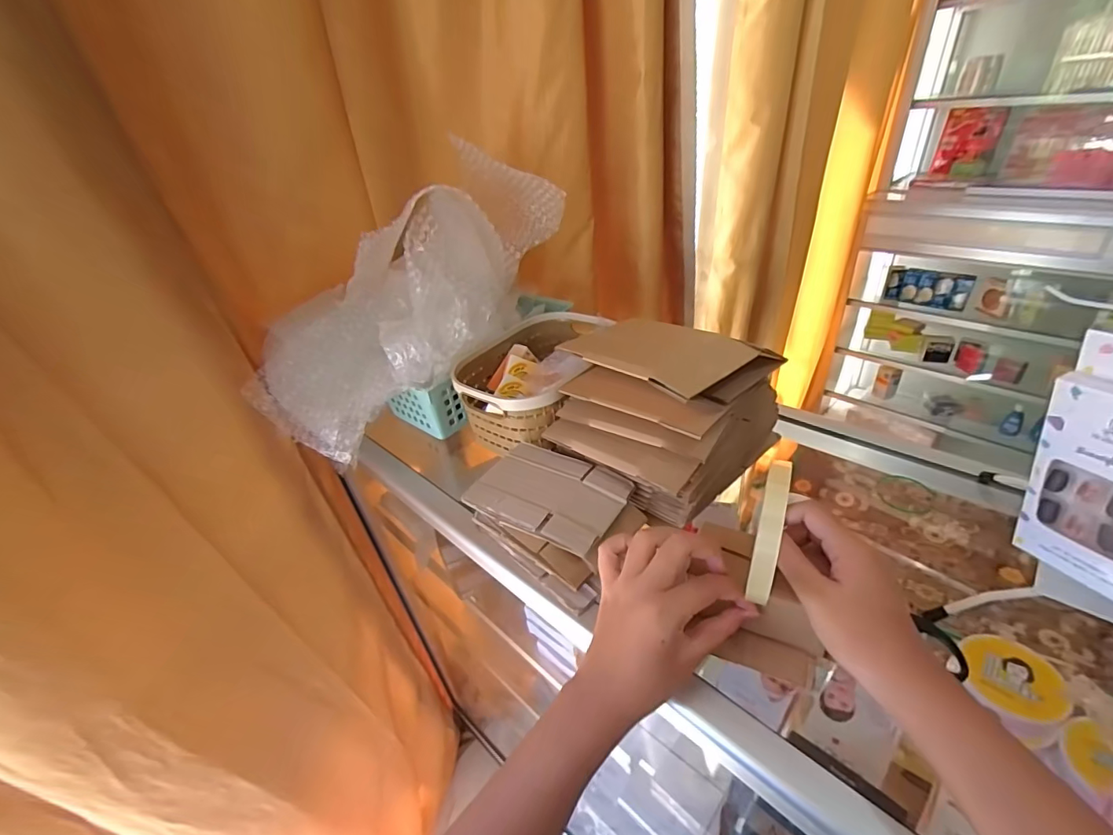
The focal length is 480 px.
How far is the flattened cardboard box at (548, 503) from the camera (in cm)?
47.4
